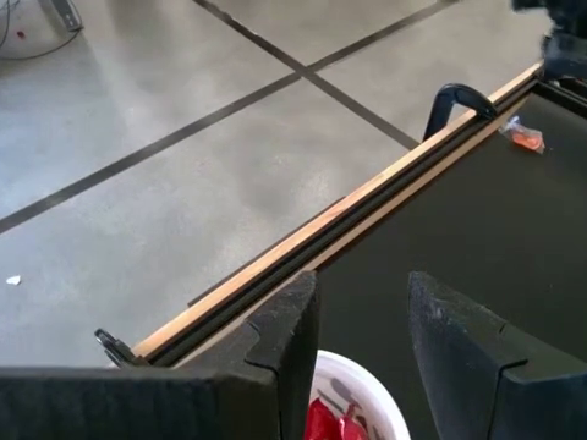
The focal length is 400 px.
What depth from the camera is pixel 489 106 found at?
0.60m

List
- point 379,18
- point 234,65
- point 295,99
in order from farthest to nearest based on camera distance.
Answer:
point 379,18, point 234,65, point 295,99

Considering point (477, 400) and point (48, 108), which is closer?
point (477, 400)

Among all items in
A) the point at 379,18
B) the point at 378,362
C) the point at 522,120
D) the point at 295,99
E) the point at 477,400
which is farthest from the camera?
the point at 379,18

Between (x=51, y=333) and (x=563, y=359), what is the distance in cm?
160.8

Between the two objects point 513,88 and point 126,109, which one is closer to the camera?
point 513,88

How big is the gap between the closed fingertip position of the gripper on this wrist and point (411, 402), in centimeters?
33.1

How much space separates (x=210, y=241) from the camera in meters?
1.57

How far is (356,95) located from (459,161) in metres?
1.61

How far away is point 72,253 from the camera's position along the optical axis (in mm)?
1570

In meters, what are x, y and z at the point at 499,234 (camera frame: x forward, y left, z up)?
(0.489, -0.268, -0.018)

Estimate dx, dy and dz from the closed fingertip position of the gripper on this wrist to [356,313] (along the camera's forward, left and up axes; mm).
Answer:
(334, -51, -86)

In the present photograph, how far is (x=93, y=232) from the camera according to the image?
1.62 meters

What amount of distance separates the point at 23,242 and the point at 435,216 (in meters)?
1.65

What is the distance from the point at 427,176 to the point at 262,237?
1.06 metres

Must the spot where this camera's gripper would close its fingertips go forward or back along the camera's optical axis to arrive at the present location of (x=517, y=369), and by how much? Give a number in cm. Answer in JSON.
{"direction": "back", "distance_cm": 5.3}

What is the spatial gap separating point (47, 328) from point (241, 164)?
94.8 cm

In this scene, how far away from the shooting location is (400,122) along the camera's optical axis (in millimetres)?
1920

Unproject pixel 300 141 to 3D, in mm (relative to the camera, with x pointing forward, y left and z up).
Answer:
(1881, -36, 373)

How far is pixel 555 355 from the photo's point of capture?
5.9 centimetres

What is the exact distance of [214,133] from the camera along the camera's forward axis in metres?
1.95

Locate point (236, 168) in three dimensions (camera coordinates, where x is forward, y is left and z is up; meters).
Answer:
(1.797, 0.248, 0.232)

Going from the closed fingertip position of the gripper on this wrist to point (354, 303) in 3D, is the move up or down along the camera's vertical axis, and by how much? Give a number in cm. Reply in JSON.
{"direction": "down", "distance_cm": 7.6}

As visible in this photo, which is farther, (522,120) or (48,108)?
(48,108)

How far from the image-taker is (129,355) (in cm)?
40.4

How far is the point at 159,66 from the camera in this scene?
232.7 centimetres

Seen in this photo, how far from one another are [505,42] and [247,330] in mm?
2841
